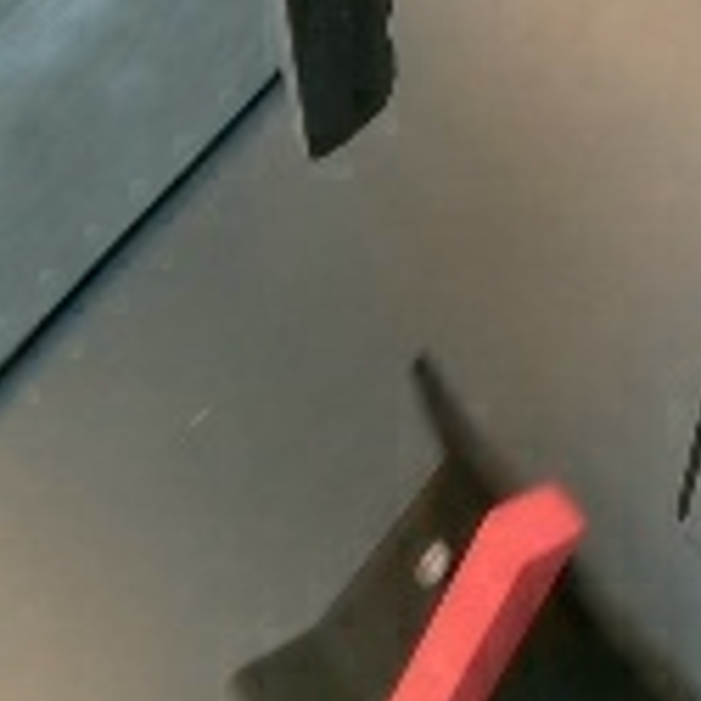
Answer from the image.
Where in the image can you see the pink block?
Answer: x=457, y=670
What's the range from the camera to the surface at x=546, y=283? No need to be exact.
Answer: 36 centimeters
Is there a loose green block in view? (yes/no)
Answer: no
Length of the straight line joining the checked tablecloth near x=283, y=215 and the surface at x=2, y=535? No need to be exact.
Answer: I can't spot any checked tablecloth.
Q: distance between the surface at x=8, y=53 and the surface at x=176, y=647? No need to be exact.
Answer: 20 centimeters
